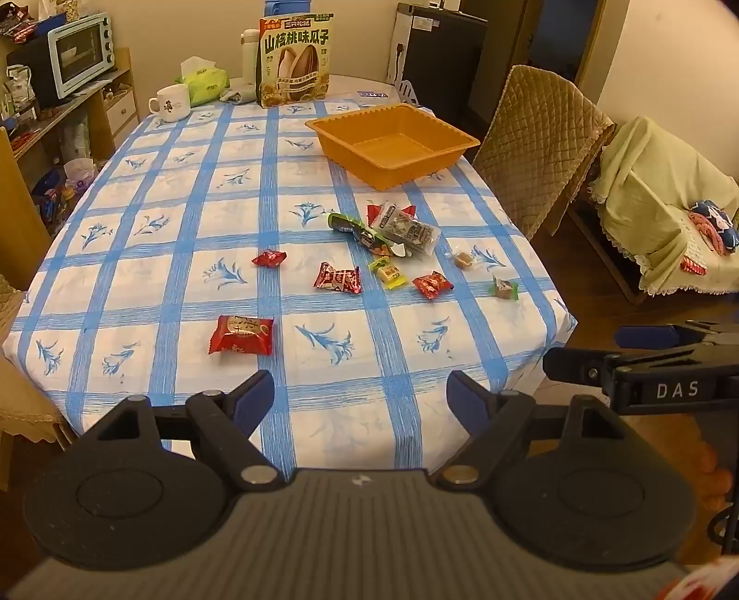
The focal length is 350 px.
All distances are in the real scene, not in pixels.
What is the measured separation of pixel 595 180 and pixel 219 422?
91.16 inches

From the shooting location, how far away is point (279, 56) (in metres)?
0.680

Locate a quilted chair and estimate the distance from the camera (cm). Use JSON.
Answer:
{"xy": [536, 147], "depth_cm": 91.7}

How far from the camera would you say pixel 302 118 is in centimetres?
74.4

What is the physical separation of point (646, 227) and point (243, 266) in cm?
200.6

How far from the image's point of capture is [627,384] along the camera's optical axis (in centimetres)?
11.1

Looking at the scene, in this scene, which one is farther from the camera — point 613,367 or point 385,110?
point 385,110

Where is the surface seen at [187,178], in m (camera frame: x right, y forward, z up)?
(-0.311, 0.540, 0.203)

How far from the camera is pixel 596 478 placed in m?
0.049

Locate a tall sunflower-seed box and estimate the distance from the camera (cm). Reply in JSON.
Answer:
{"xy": [295, 60], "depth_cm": 71.1}

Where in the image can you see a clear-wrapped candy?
[463, 258]

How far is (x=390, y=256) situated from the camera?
459 mm

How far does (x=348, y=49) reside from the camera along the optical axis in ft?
4.139

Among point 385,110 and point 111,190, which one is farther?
point 385,110

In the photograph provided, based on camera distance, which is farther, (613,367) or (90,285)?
(90,285)

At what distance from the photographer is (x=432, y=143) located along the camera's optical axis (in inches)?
27.01

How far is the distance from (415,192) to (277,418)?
0.433 meters

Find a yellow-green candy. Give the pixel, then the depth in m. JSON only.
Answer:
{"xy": [389, 273], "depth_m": 0.424}

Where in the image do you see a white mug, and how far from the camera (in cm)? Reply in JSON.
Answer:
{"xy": [170, 103], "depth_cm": 66.4}

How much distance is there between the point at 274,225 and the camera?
0.475m

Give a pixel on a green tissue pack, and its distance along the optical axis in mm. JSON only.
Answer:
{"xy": [205, 83], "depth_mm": 760}

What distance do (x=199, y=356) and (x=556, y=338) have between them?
0.460 meters

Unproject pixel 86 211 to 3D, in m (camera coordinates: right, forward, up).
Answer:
(-0.496, 0.464, 0.146)
